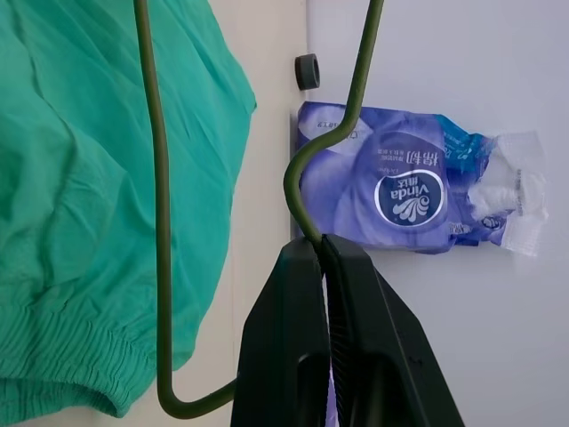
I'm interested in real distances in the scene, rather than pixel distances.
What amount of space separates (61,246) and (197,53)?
18.9 cm

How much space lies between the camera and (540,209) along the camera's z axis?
532mm

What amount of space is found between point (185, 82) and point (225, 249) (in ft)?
0.41

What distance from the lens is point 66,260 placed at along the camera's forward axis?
0.434ft

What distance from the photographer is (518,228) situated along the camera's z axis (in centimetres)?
53.5

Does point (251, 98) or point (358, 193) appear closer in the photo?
point (251, 98)

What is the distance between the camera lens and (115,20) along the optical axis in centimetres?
17.4

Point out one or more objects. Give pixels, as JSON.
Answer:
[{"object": "wire", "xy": [162, 223]}]

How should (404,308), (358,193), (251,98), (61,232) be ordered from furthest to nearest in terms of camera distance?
(358,193)
(251,98)
(61,232)
(404,308)

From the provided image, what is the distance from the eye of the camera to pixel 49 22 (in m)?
0.15

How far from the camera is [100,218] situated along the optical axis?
0.14 meters

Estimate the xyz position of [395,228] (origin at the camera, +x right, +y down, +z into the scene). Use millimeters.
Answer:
(169, 22, 516)

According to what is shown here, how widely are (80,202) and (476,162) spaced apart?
54.8cm

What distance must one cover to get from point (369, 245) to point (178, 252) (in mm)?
359

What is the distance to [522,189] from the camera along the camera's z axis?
524 millimetres

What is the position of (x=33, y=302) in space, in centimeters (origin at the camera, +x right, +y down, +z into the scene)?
(-9.0, 3.3, 12.6)

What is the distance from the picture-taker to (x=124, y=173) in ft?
0.53
